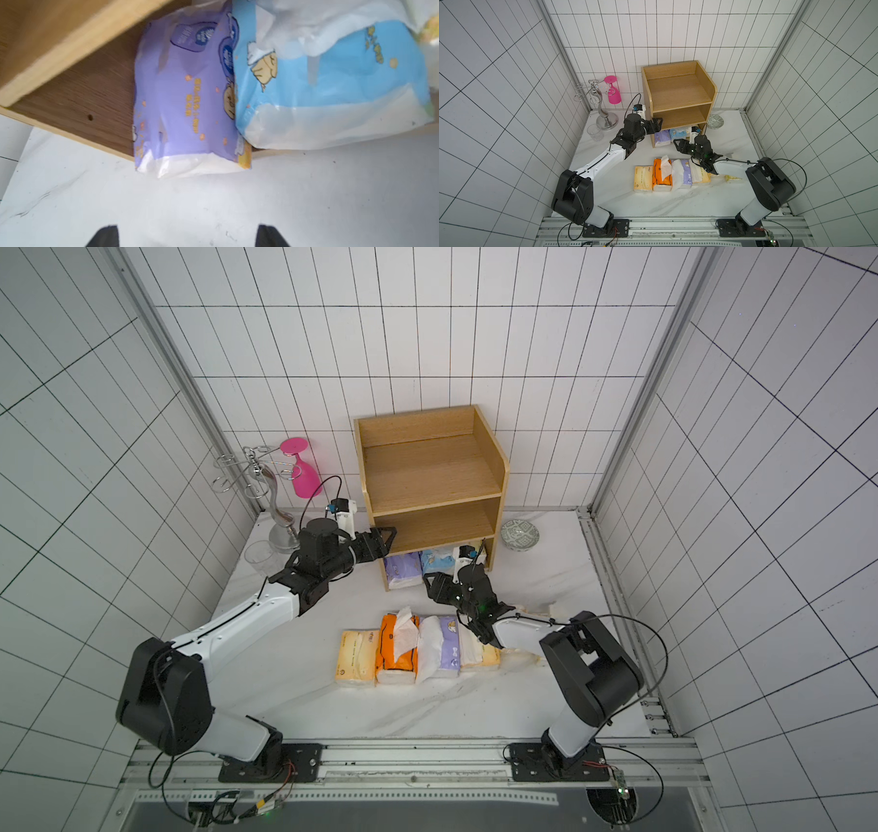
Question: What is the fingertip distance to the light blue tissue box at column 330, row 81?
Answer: 0.099 m

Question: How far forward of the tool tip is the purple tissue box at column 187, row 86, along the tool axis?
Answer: 0.116 m

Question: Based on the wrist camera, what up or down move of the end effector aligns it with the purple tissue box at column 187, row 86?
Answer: 0.001 m up

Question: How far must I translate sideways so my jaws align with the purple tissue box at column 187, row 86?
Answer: 0.003 m left

